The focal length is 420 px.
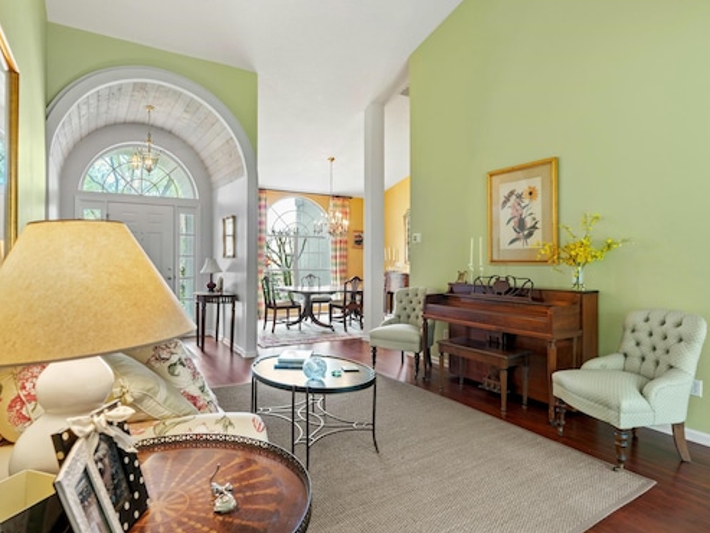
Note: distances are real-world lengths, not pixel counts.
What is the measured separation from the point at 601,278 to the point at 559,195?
0.80m

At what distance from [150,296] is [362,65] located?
525cm

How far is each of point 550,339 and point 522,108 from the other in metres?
2.20

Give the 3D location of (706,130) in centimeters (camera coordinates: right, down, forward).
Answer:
(234, -91, 284)

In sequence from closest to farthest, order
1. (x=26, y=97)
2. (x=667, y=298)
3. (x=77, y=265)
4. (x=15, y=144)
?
(x=77, y=265), (x=15, y=144), (x=26, y=97), (x=667, y=298)

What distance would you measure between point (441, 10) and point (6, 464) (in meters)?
5.40

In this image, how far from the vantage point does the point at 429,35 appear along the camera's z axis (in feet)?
16.7

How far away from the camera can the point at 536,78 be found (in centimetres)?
387

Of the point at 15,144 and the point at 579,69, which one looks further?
the point at 579,69

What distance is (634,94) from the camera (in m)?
3.20

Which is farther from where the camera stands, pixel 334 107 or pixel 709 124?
pixel 334 107

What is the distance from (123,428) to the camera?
986 millimetres

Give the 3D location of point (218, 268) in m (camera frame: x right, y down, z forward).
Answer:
(-2.04, 0.03, 6.09)

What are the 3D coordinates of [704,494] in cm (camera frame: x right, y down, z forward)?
(185, 121, 229)

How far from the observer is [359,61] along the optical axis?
531 centimetres

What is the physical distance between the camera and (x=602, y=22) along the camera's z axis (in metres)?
3.41

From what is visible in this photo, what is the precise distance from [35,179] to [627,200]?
14.9ft

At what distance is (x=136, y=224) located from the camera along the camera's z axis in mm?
6119

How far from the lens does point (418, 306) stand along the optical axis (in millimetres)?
4867

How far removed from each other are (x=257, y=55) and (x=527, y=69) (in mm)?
3019

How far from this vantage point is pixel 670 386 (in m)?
2.56

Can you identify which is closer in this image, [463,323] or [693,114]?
[693,114]

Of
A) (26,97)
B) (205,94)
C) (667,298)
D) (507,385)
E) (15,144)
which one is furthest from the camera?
(205,94)
